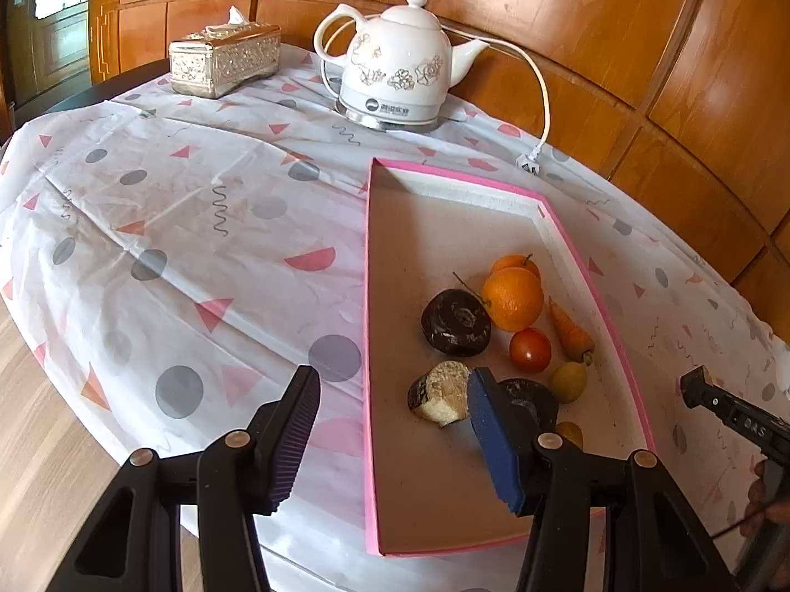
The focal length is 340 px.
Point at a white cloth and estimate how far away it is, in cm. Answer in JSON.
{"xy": [184, 229], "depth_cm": 22.9}
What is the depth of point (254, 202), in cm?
26.9
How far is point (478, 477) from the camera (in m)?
0.160
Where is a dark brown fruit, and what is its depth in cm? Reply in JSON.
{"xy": [455, 322], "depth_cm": 19.8}
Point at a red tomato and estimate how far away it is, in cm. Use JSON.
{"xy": [529, 349], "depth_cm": 20.1}
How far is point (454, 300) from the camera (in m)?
0.208
